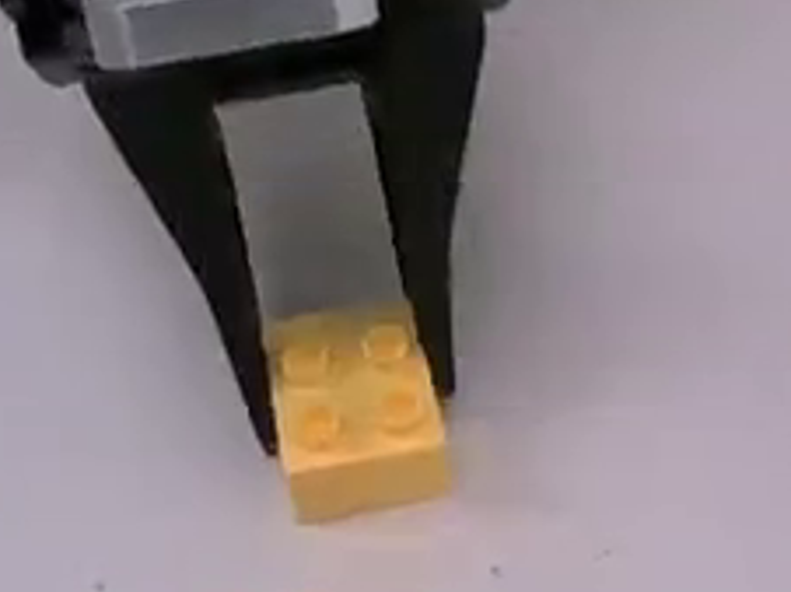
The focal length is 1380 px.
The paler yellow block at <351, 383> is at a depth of 27.9 cm.
